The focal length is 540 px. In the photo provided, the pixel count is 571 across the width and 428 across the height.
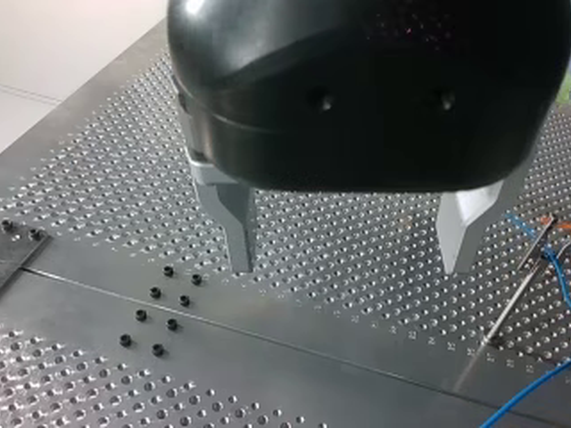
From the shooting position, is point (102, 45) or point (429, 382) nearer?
point (429, 382)

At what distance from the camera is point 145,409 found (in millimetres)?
445

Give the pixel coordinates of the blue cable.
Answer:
(566, 291)

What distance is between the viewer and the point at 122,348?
1.594 ft

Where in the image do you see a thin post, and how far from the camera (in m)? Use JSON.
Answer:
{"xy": [516, 298], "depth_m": 0.505}

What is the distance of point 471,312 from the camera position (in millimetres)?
574

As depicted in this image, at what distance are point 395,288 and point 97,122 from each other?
1.474 ft

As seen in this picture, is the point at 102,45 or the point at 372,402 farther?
the point at 102,45

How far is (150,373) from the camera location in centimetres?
47.0

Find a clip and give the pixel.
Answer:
(548, 254)

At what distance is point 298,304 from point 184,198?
0.652ft

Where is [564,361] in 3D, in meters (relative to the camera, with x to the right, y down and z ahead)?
(0.286, 0.151, 0.541)

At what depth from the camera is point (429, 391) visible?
0.492 metres

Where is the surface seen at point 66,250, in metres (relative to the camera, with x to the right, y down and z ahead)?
(-0.222, 0.037, 0.563)

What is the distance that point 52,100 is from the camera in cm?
211.8

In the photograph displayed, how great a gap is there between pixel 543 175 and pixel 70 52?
1711 millimetres

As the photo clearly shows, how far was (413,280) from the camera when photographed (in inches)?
23.56

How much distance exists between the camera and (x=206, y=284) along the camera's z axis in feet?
1.817

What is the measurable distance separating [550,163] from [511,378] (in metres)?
0.442

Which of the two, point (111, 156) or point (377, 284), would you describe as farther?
point (111, 156)
